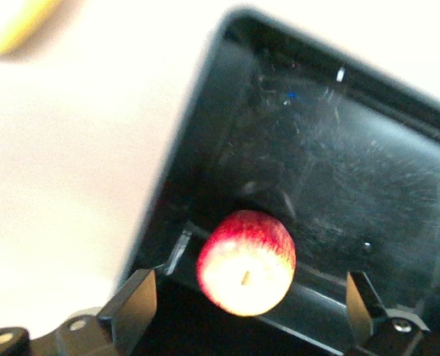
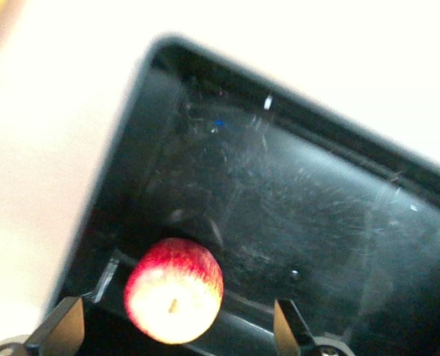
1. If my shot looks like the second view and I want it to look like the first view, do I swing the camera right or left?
Left.
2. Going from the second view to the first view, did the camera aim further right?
No.
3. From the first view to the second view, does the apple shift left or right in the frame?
Left.
